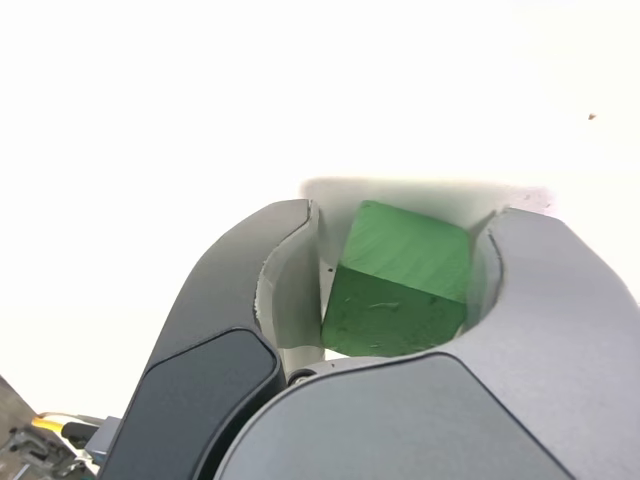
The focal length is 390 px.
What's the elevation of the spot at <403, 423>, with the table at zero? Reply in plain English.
The spot at <403, 423> is 92mm above the table.
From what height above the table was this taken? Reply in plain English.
The lens's height over the table is 120mm.
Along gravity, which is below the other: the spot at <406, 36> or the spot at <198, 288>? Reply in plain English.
The one that's lower is the spot at <406, 36>.
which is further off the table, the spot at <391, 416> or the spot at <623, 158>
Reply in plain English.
The one that's higher is the spot at <391, 416>.
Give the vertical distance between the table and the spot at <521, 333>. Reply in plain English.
Measured up from the table, the spot at <521, 333> is at 73mm.
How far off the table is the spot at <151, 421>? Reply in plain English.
The spot at <151, 421> is 97mm above the table.
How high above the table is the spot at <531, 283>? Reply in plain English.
Measured up from the table, the spot at <531, 283> is at 60mm.
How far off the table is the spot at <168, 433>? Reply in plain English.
Relative to the table, the height of the spot at <168, 433> is 98mm.
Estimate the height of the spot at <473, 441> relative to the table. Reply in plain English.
Relative to the table, the height of the spot at <473, 441> is 92mm.
